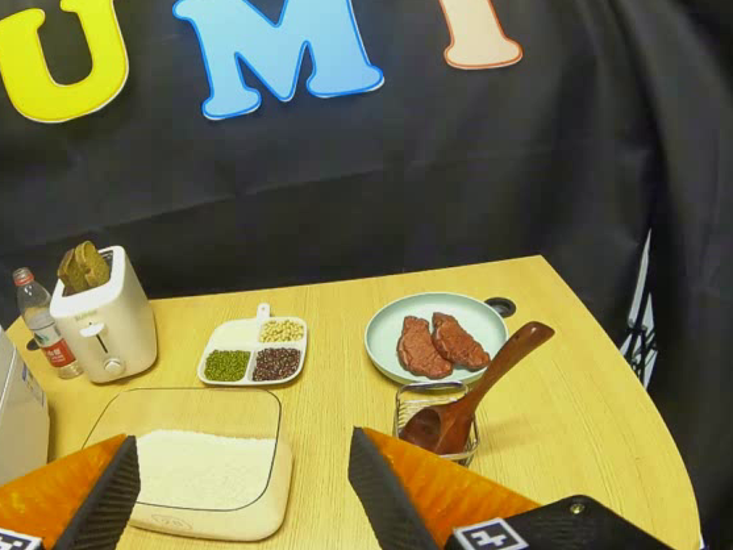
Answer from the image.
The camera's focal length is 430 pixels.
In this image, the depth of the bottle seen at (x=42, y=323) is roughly 486 mm.
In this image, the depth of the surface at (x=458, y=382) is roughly 516 mm.
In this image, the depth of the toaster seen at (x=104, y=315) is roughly 487 mm.
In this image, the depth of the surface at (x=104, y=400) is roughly 509 mm.
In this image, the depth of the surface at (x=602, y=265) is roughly 908 mm.
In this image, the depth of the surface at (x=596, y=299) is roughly 951 mm.
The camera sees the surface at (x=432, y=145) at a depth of 783 mm.
